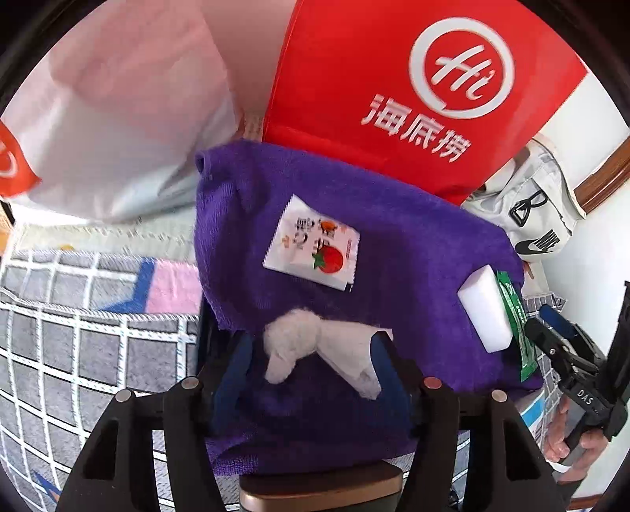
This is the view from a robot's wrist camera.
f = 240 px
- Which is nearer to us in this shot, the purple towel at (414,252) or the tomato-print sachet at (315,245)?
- The tomato-print sachet is the nearer one.
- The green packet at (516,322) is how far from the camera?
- Depth: 181mm.
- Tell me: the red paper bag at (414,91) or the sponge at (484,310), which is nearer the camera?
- The red paper bag, it seems.
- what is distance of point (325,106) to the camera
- Approximately 139mm.
